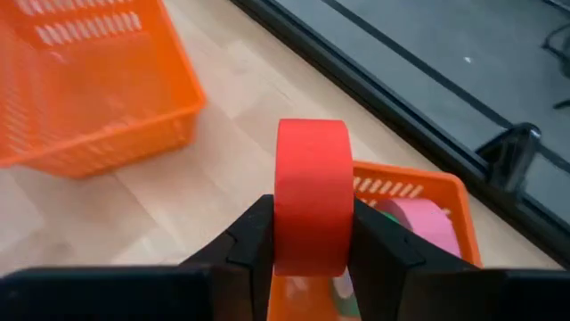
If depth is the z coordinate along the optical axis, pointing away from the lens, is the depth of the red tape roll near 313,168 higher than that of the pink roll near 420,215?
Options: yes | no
no
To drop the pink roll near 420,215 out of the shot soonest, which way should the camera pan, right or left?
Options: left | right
left
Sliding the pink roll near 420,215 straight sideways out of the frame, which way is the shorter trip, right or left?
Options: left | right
right
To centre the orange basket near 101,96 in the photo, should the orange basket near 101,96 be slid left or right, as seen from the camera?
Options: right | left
right
